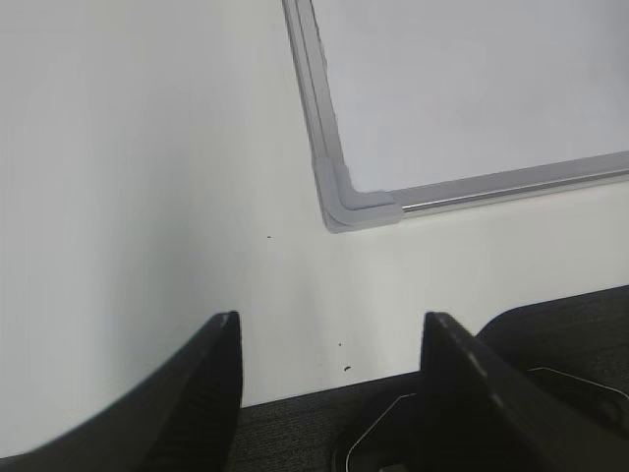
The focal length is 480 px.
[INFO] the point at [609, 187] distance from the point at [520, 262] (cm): 8.1
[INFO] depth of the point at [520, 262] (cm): 30.9
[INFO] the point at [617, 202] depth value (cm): 31.9
